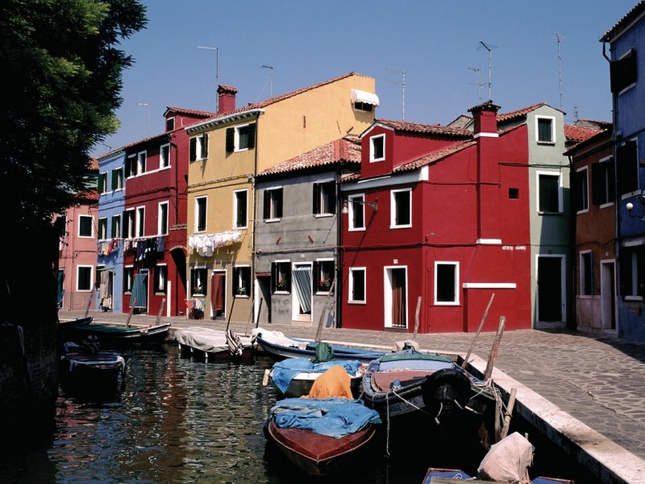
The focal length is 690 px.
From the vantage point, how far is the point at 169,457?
10471 mm

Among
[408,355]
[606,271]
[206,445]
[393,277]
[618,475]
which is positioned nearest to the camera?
[618,475]

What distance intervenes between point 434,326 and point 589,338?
17.6 feet

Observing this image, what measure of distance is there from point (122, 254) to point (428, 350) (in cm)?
2659

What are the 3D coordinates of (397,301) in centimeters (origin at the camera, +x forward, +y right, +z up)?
(2494, 274, -215)

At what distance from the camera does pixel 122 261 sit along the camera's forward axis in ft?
131

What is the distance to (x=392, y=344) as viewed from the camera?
1970 centimetres

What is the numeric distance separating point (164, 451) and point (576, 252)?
17640mm

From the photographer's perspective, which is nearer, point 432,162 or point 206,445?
point 206,445

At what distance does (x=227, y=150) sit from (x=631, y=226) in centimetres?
1941

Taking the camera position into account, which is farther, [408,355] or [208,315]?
[208,315]

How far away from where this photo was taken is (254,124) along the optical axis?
31.1 metres

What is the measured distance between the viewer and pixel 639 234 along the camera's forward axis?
721 inches

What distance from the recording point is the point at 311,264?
2816 cm

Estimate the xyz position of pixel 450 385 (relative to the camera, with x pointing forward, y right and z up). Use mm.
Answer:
(9872, 1840, -2072)

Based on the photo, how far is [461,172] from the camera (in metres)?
24.3

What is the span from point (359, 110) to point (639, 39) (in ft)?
53.9

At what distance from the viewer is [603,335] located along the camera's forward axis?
20.7m

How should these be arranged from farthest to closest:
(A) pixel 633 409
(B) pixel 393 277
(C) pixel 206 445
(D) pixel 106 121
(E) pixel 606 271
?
1. (B) pixel 393 277
2. (E) pixel 606 271
3. (D) pixel 106 121
4. (C) pixel 206 445
5. (A) pixel 633 409

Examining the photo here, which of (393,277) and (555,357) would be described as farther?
(393,277)

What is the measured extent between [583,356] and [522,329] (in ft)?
27.9

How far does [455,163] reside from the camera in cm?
2423

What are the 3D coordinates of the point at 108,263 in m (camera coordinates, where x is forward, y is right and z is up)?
(41.39, -12.85, -1.28)
